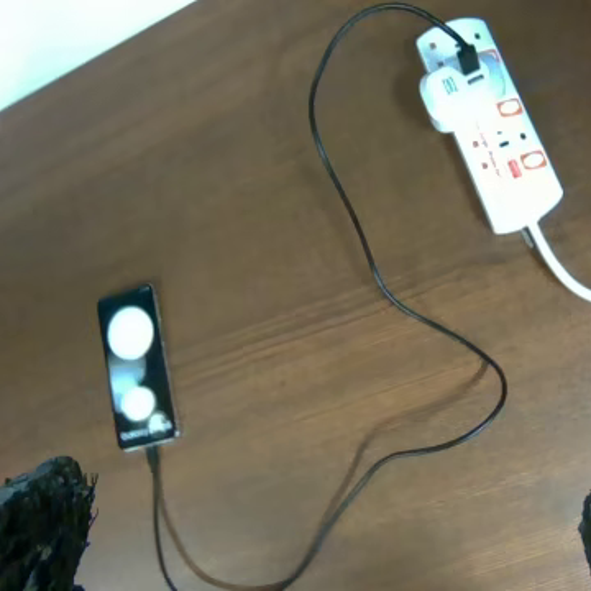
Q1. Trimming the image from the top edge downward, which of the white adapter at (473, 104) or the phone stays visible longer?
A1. The phone.

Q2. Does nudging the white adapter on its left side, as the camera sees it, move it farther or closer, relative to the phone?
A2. Farther.

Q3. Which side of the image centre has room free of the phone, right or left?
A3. Right.

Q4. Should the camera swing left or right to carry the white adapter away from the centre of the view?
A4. Left.

